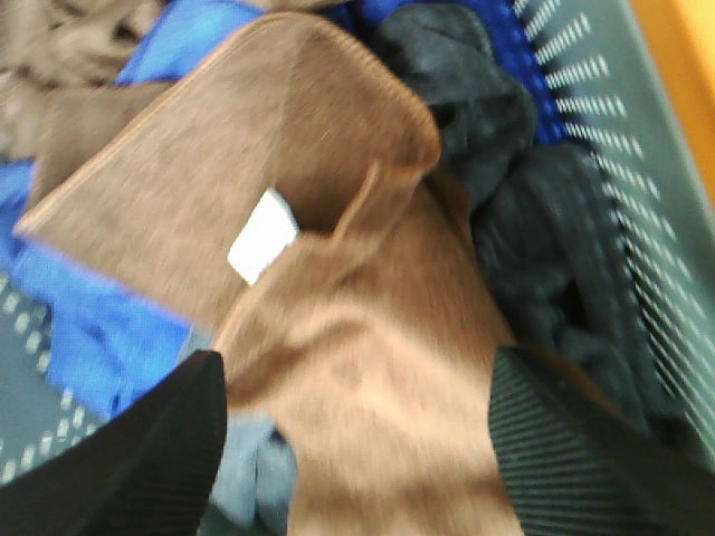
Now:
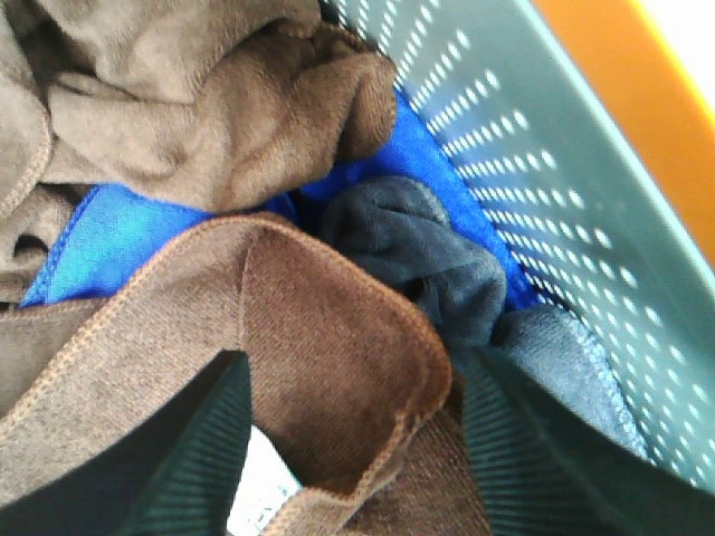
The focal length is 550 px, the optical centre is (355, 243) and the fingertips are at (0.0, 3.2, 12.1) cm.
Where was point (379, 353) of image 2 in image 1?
[387, 150]
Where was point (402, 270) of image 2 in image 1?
[437, 93]
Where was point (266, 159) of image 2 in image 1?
out of view
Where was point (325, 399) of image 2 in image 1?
[338, 184]
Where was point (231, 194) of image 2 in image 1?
out of view
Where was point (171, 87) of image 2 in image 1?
out of view
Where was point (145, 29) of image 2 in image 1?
out of view
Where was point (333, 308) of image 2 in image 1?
[358, 106]
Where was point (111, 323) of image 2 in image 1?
[176, 102]
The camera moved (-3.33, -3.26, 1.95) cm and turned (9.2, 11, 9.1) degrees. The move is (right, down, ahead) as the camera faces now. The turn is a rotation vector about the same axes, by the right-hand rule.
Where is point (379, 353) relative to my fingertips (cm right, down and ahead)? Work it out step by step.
Match in image 1: (387, 150)
Lens distortion: small
With the camera's turn undone = (387, 150) rotated by (-9.2, -11, -9.1) degrees = (273, 243)
Disparity in y = 243 - 353 = -110 px
Pixels from centre = 243 - 243 = 0 px
Depth = (focal length * move down - pixels from centre * move ahead) / disparity = (550 * (-3.26) - 0 * 1.95) / (-110) = (-1793 - 0) / (-110) = -1793 / (-110) = 16.3 cm
Right of the camera = (x - centre x) * depth / focal length = (379 - 355) * 16.3 / 550 = 0.7 cm
Down from the camera = (y - centre y) * depth / focal length = (353 - 243) * 16.3 / 550 = 3.3 cm
Offset = (right, down, depth) - fingertips = (0.7, 3.3, 16.3) - (0.0, 3.2, 12.1) = (0.7, 0.1, 4.2) cm
Would closing now pinch that exact spot? no
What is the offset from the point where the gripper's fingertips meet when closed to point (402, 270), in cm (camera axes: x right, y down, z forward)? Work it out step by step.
Match in image 1: (437, 93)
Lens distortion: small
With the camera's turn undone = (437, 93) rotated by (-9.2, -11, -9.1) degrees = (313, 183)
Disparity in x = 313 - 402 = -89 px
Pixels from centre = 313 - 355 = -42 px
Depth = (focal length * move right - pixels from centre * move ahead) / disparity = (550 * (-3.33) - (-42) * 1.95) / (-89) = (-1831.5 - (-81.9)) / (-89) = -1749.6 / (-89) = 19.7 cm
Right of the camera = (x - centre x) * depth / focal length = (402 - 355) * 19.7 / 550 = 1.7 cm
Down from the camera = (y - centre y) * depth / focal length = (270 - 243) * 19.7 / 550 = 1.0 cm
Offset = (right, down, depth) - fingertips = (1.7, 1.0, 19.7) - (0.0, 3.2, 12.1) = (1.7, -2.2, 7.6) cm
Would closing now pinch that exact spot? no
